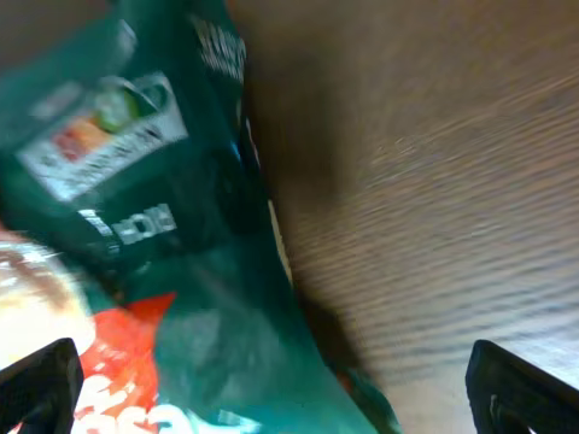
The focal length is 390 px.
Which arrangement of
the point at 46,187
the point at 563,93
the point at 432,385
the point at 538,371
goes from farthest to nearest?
the point at 432,385
the point at 563,93
the point at 46,187
the point at 538,371

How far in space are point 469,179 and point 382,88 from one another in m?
0.050

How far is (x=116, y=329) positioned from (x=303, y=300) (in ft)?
0.276

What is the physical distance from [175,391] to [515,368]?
0.302ft

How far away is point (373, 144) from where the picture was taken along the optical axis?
0.163 metres

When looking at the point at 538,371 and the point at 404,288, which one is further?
the point at 404,288

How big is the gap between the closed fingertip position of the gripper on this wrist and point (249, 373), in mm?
18

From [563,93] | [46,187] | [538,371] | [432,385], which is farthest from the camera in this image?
[432,385]

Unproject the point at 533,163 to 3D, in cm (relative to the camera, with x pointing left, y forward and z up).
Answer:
(-9.3, 15.2, 2.1)

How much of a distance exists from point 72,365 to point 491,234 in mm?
150

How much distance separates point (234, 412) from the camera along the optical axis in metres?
0.112

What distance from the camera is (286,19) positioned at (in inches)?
6.47

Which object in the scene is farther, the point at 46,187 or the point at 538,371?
the point at 46,187

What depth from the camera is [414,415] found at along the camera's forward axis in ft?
0.566

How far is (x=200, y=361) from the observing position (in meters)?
0.110

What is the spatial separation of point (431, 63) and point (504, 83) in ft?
0.093

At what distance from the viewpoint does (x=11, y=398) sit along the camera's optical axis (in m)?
0.069

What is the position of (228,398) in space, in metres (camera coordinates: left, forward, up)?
(0.017, 0.111, -0.052)

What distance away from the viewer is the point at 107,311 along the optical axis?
11.5cm

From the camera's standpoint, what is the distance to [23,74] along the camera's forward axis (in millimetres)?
110

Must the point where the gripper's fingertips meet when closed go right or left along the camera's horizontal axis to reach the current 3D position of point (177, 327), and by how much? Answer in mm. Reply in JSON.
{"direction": "left", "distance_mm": 28}

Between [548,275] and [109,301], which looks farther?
[548,275]

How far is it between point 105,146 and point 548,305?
0.552 feet

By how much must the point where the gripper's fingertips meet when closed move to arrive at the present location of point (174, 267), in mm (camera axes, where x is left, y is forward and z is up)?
(28, 11, 21)

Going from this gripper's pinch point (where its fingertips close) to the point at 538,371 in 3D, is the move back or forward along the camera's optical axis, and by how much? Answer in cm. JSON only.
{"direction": "back", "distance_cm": 1.8}

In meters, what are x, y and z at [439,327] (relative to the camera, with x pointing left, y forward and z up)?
(-0.063, 0.166, -0.046)

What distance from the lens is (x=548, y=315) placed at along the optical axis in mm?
157
